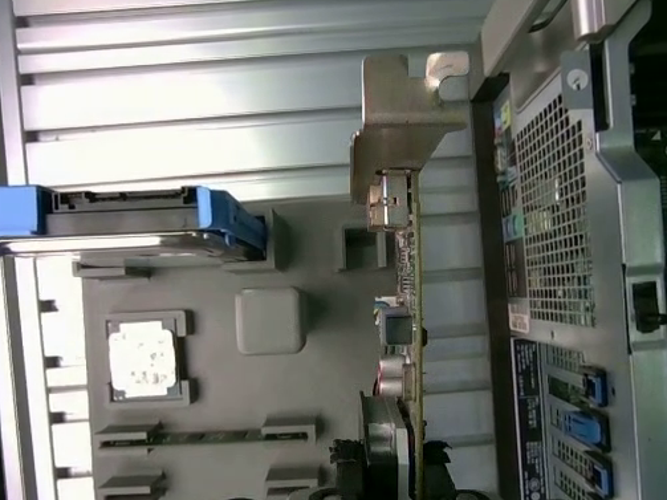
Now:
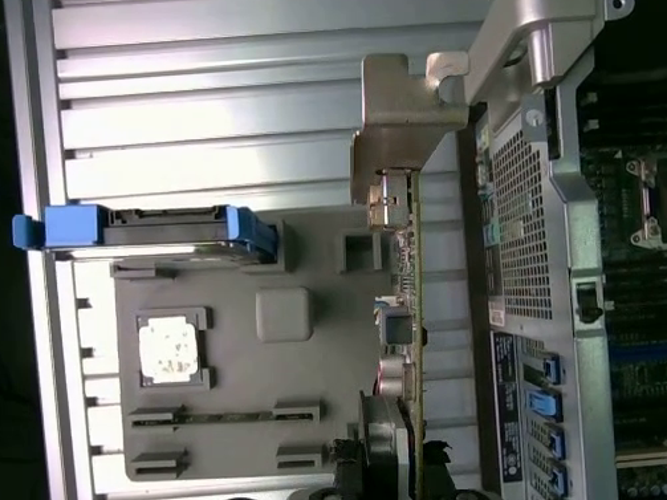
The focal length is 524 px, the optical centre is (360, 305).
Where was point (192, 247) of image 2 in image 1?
[158, 238]
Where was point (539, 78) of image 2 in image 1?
[584, 30]
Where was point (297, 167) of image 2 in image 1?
[290, 152]
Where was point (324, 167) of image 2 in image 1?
[320, 152]
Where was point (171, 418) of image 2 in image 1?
[145, 438]
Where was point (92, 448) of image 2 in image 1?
[57, 471]
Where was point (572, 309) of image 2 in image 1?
[626, 315]
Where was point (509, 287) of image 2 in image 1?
[535, 287]
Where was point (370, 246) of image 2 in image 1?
[373, 240]
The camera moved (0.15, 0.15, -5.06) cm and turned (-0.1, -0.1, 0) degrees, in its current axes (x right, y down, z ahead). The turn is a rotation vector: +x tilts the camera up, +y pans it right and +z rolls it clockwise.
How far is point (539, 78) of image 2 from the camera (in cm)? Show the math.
Same point in image 1: (584, 30)
Lens distortion: small
With the camera's turn undone = (584, 30) rotated by (0.1, 0.1, 0) degrees = (585, 29)
Parallax in y = 29 − 78 = -49 px
Pixels from centre = 29 − 305 = -276 px
Depth = (focal length × move down − pixels from centre × move ahead) ÷ parallax = (524 × 0.15 − (-276) × (-5.06)) ÷ (-49) = (78.6 − 1396.56) ÷ (-49) = -1317.96 ÷ (-49) = 26.9 cm
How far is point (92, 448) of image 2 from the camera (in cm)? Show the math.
Same point in image 1: (57, 471)
Lens distortion: small
With the camera's turn undone = (57, 471) rotated by (0.1, 0.1, 0) degrees = (58, 470)
Parallax in x = 58 − 92 = -34 px
Pixels from centre = 58 − 360 = -302 px
Depth = (focal length × move right − pixels from centre × move ahead) ÷ parallax = (524 × 0.15 − (-302) × (-5.06)) ÷ (-34) = (78.6 − 1528.12) ÷ (-34) = -1449.52 ÷ (-34) = 42.6 cm
